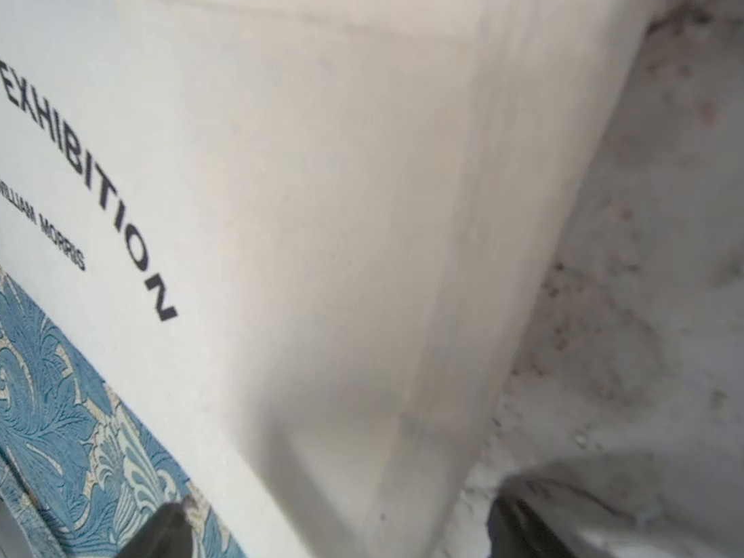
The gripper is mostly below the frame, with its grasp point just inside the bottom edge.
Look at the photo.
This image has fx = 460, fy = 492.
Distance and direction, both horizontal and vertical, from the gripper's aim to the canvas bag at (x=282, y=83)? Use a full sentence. The lateral and vertical move bringing the gripper in line with the canvas bag is 1 cm left and 8 cm up.
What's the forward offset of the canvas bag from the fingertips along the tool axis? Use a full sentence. To be level with the canvas bag, the gripper must still advance 1 cm.
